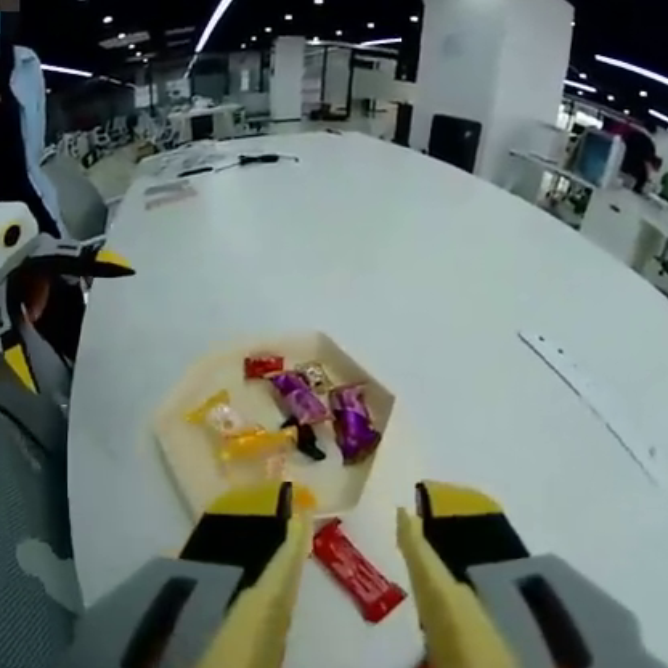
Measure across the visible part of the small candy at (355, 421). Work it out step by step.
Real size ≈ 3.5 cm
Endpoints: (334, 429), (372, 416)
Size in the image = √((372 − 334)² + (429 − 416)²) = 40 px
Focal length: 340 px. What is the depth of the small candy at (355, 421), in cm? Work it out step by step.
Depth = focal length × real size ÷ size in the image = 340 × 3.5 ÷ 40 = 29.8 cm
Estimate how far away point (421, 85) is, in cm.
256.3
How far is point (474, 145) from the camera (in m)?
2.34
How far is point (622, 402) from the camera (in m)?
0.34
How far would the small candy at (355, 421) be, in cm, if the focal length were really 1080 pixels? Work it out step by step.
Depth = focal length × real size ÷ size in the image = 1080 × 3.5 ÷ 40 = 94.5 cm
